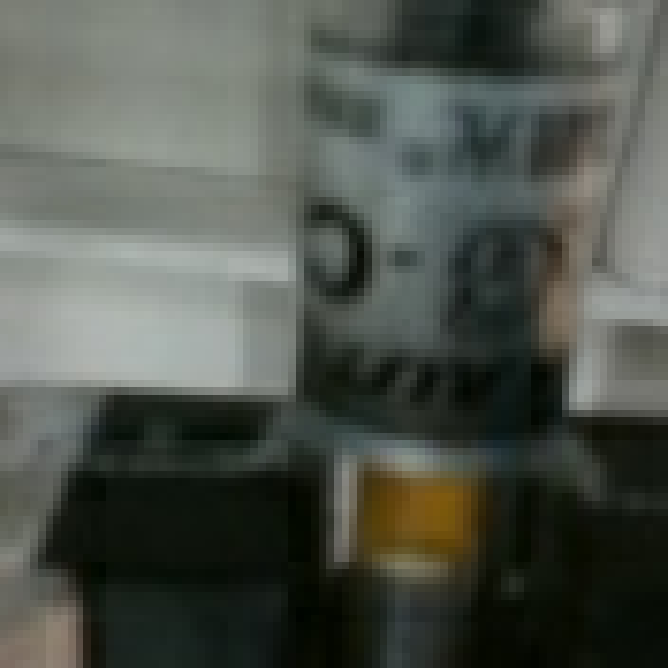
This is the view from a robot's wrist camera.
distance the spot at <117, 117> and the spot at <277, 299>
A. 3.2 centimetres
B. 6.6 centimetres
A. 3.2 centimetres
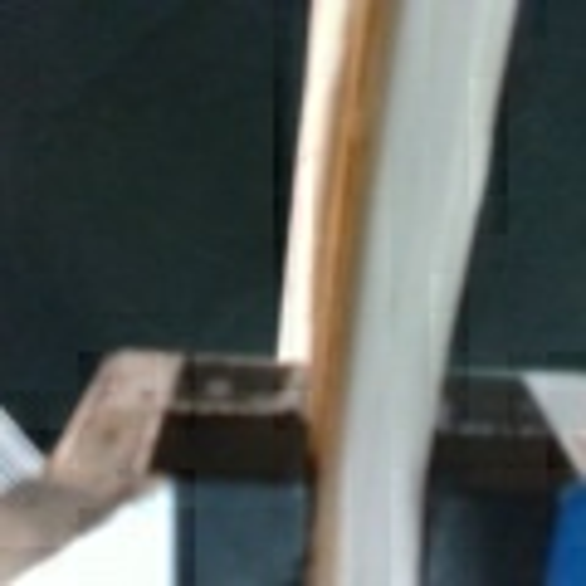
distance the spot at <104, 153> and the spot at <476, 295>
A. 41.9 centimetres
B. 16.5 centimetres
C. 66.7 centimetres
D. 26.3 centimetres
D. 26.3 centimetres
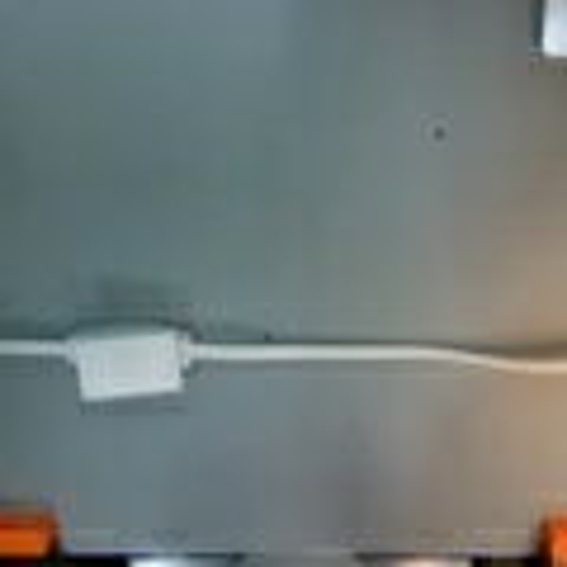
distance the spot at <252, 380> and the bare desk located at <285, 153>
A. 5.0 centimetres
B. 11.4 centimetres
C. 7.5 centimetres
B. 11.4 centimetres
